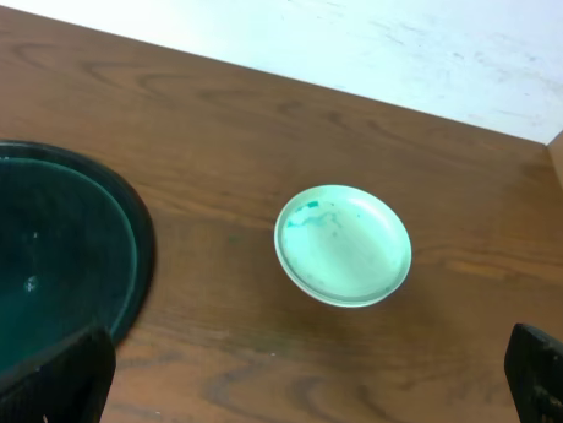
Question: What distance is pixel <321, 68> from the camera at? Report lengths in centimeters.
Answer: Approximately 73.7 cm

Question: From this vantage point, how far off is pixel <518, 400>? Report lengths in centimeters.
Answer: Approximately 9.0 cm

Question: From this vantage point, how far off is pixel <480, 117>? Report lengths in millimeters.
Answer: Approximately 775 mm

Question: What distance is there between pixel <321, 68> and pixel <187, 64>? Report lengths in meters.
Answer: Approximately 0.244 m

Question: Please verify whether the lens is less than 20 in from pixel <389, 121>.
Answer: No

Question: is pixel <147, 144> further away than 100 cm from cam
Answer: No

